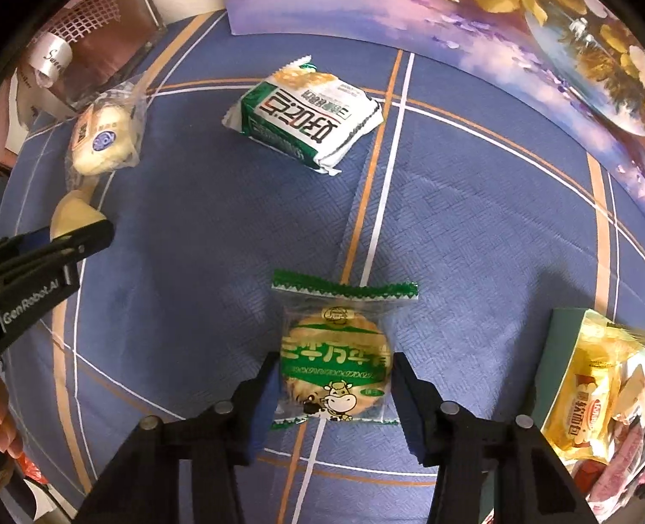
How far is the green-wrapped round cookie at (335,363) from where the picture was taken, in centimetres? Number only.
10.2
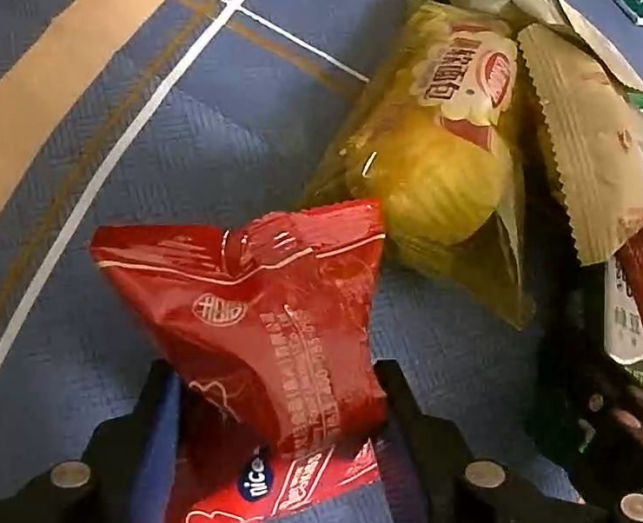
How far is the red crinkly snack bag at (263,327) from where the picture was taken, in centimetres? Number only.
9.9
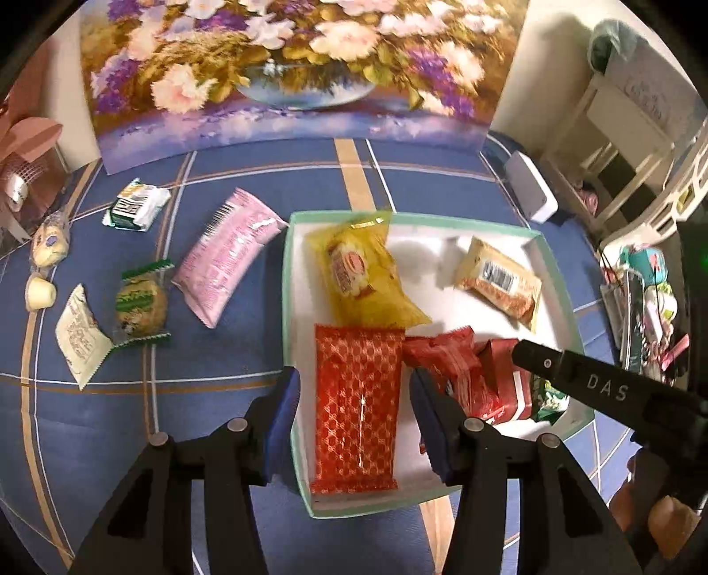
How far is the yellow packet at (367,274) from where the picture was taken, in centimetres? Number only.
18.3
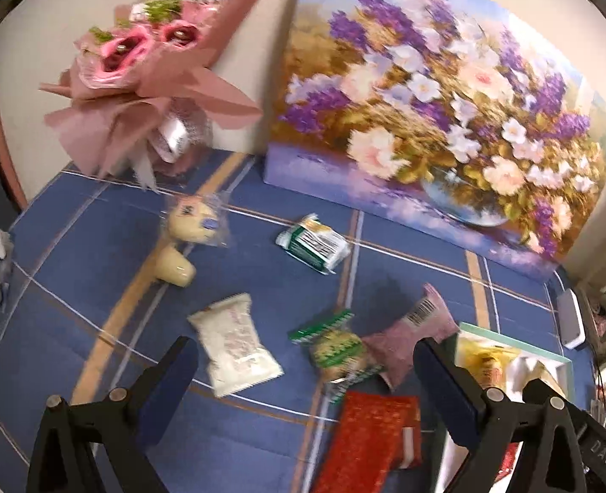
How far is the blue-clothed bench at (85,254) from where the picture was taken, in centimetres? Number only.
26.6
